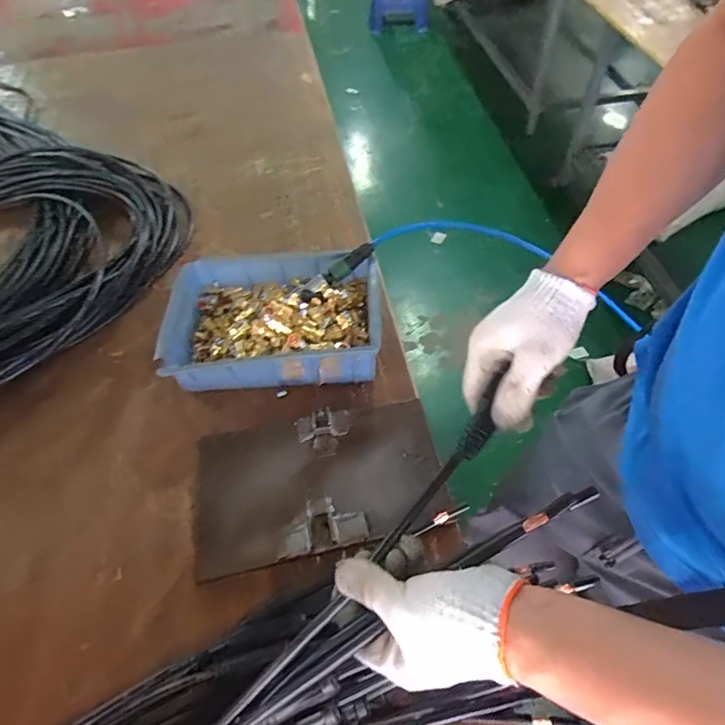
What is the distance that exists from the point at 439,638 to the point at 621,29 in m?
2.004

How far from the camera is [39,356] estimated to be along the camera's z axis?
70.1cm

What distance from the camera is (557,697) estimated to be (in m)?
0.278

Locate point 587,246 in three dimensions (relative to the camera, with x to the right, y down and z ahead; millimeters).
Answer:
(186, -96, 399)

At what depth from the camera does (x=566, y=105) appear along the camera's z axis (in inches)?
96.62

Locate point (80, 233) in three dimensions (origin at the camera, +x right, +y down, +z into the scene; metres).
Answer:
(-0.540, -0.246, 0.923)

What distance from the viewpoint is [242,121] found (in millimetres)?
1247

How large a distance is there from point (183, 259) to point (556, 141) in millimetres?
2312

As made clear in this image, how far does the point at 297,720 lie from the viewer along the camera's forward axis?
0.401 m

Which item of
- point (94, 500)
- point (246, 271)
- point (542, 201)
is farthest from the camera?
point (542, 201)

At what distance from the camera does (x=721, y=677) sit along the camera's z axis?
25.1 centimetres

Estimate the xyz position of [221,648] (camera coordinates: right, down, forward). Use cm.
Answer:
(-13.6, 27.8, 46.7)

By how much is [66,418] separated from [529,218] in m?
2.087

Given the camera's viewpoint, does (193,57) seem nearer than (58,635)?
No

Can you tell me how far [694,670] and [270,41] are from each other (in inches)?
70.88

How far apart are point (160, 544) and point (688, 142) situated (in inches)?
25.89

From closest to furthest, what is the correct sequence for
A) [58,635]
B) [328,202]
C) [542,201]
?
[58,635], [328,202], [542,201]

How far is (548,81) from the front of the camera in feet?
7.827

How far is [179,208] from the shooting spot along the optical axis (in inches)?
38.14

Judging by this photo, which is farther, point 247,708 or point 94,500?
point 94,500

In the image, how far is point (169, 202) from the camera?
982 mm

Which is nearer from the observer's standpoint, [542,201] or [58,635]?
[58,635]

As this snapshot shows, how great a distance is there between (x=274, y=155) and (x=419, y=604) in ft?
3.343
